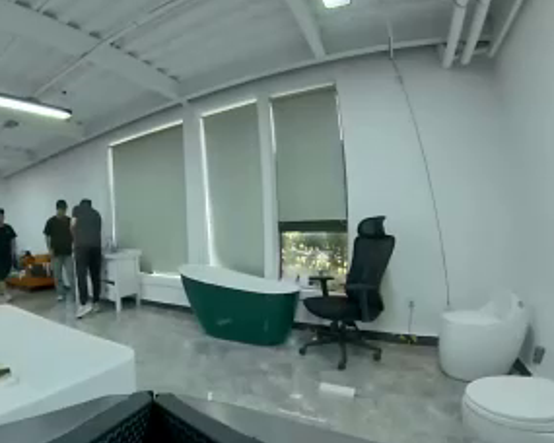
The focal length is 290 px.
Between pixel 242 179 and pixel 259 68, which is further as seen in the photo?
pixel 242 179

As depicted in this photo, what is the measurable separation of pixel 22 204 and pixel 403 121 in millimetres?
6620

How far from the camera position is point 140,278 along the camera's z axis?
3.655 metres

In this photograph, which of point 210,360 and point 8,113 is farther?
point 8,113

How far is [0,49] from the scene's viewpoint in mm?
1657

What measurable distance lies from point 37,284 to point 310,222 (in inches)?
182.71

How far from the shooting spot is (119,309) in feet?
10.790

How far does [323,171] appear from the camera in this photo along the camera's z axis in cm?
318.1

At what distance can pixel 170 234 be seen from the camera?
12.140ft

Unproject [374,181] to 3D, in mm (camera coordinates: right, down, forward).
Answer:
(924, -374, 2956)

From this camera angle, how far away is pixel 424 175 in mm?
2805

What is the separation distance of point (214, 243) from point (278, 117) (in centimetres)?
163.7

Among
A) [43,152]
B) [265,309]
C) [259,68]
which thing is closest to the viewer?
[265,309]

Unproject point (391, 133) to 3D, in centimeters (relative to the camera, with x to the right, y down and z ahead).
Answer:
(110.3, -82.0, 290.6)

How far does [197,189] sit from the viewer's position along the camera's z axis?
3555mm

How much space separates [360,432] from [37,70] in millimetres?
3991

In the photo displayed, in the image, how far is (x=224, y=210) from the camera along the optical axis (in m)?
3.496

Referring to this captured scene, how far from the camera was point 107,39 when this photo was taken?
1.869 m

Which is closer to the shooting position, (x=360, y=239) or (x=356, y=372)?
(x=356, y=372)

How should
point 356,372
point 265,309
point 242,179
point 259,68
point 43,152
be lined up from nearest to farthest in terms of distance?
point 356,372 < point 265,309 < point 259,68 < point 242,179 < point 43,152

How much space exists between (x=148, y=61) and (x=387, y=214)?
2781 mm

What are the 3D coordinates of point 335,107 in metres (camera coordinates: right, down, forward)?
(0.635, -1.151, 3.132)

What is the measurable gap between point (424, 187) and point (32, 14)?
11.620 feet
